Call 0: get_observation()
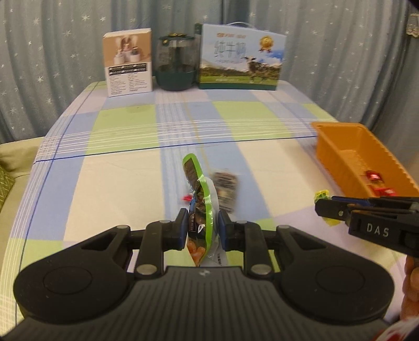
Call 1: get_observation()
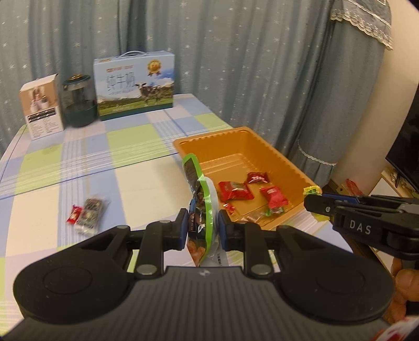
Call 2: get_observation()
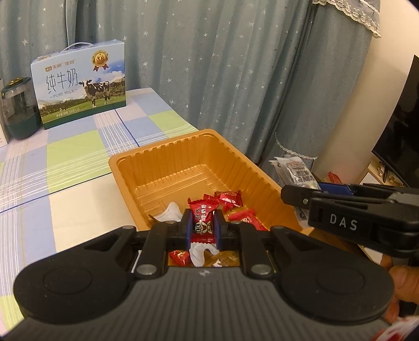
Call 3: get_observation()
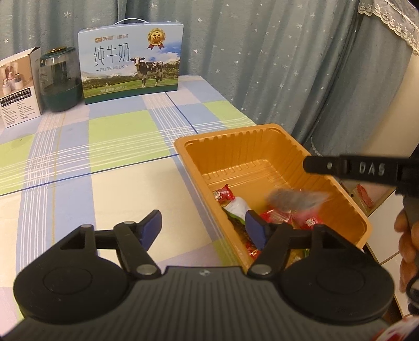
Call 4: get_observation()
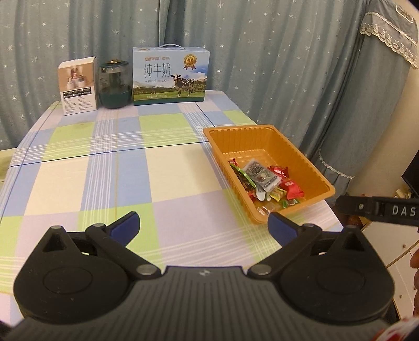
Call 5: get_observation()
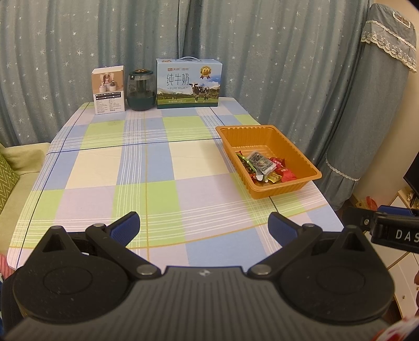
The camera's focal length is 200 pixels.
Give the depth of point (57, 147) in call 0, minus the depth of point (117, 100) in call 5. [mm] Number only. -392
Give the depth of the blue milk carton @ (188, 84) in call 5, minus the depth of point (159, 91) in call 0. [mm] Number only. 239
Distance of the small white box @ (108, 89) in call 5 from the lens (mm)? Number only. 681
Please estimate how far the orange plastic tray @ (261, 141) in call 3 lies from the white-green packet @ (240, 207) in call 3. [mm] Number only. 147
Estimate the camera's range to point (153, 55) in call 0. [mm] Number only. 482
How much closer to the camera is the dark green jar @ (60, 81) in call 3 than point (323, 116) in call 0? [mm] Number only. 150
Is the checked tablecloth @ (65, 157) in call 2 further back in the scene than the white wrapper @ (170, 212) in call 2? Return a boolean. true
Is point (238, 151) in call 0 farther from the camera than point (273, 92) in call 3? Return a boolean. false
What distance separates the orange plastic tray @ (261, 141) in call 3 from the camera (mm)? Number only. 355
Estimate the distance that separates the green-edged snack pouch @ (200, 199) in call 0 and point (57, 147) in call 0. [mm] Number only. 365
